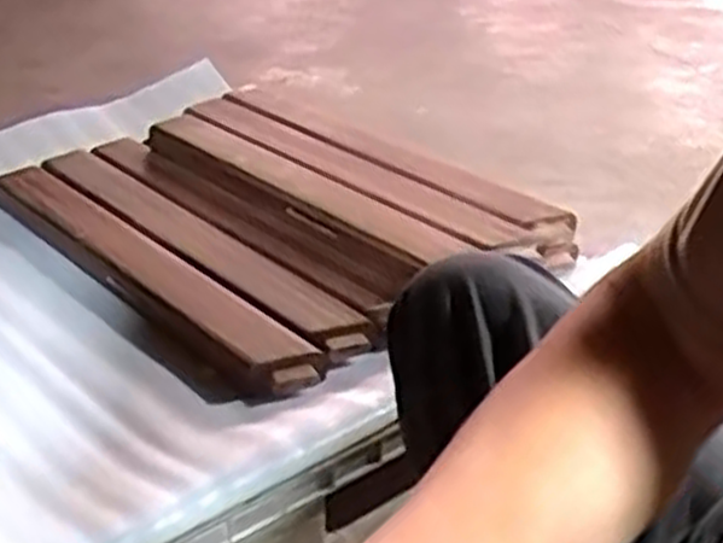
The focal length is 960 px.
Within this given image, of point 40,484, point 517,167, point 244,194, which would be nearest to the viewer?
point 40,484

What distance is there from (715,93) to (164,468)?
222.1 centimetres

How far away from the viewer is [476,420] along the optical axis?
401mm

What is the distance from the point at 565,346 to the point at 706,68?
8.160ft

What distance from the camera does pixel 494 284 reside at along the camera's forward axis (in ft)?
2.139

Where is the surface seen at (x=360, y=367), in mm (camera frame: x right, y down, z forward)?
(-1, 102, 1019)

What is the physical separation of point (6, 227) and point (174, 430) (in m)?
0.587

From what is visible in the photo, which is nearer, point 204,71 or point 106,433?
point 106,433

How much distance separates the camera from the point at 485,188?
4.209 ft

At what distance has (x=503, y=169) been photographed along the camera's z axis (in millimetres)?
2120

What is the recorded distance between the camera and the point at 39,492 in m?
0.825

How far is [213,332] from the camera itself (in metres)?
1.087

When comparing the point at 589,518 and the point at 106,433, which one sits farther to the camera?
the point at 106,433

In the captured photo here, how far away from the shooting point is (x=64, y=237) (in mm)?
1201

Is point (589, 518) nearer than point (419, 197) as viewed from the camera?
Yes

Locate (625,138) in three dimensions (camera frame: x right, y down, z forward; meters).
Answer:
(0.615, -0.310, 2.277)

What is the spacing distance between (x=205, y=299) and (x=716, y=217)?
0.817 metres

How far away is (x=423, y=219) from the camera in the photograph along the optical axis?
122.6 centimetres

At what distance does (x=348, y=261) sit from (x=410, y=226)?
0.317 ft

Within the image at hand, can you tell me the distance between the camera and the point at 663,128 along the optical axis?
2320 mm

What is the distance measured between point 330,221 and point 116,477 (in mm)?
488

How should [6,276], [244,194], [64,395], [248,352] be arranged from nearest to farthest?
[64,395]
[248,352]
[6,276]
[244,194]

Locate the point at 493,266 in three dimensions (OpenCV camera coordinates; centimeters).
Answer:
(9.1, -0.4, 66.9)
